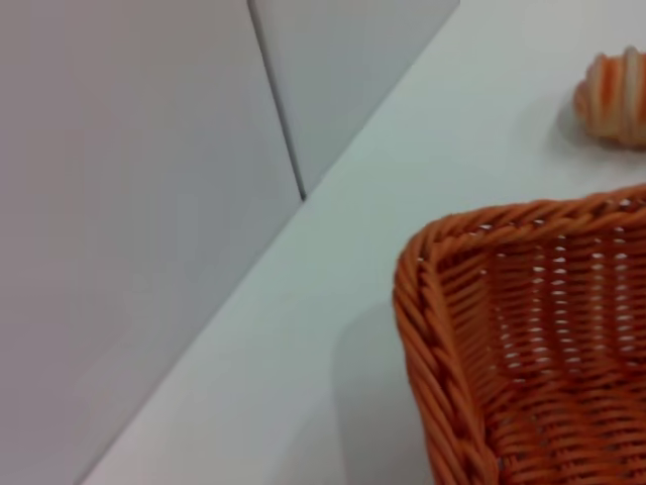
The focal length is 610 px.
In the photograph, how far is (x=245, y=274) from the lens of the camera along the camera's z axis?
0.44m

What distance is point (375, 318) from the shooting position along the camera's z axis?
0.40 meters

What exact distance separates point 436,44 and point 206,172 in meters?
0.30

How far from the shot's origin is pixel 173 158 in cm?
33.3

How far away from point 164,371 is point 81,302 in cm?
9.9

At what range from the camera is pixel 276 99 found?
1.287 ft

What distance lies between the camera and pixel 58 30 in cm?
24.8

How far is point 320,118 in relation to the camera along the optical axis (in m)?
0.45

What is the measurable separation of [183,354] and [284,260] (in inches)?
3.75

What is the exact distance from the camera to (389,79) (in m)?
0.52

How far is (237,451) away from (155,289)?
4.17 inches

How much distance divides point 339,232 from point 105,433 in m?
0.20

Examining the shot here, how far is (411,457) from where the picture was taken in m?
0.34

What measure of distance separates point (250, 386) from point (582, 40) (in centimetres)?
40.3

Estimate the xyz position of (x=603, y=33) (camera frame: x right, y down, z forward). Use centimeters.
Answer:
(24.5, -18.1, 53.0)

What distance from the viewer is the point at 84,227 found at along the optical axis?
29.8cm

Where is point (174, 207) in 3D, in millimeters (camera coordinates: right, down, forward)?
(-80, -21, 348)

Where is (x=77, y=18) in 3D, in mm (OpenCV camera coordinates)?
(-97, -92, 253)
